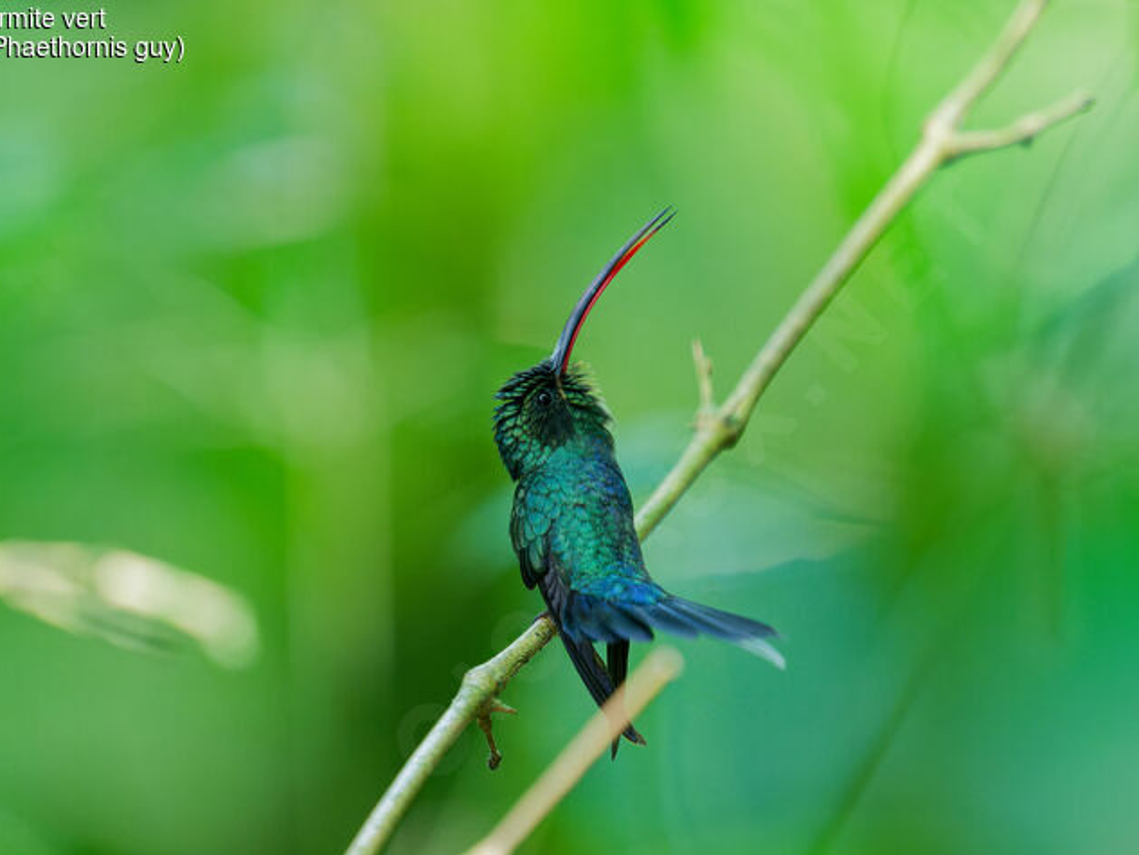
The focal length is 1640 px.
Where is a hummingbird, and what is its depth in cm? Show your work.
Position in the image: (591, 512)
Edge pixels: (574, 306), (639, 744)
Size in the image = sqrt((639 - 574)**2 + (744 - 306)**2) = 443 px
Real size ~ 9.1 cm
Depth = focal length * real size / size in the image = 1640 * 9.1 / 443 = 33.7 cm
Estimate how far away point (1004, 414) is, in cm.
36.6
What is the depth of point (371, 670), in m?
0.449
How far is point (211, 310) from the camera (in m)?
0.476
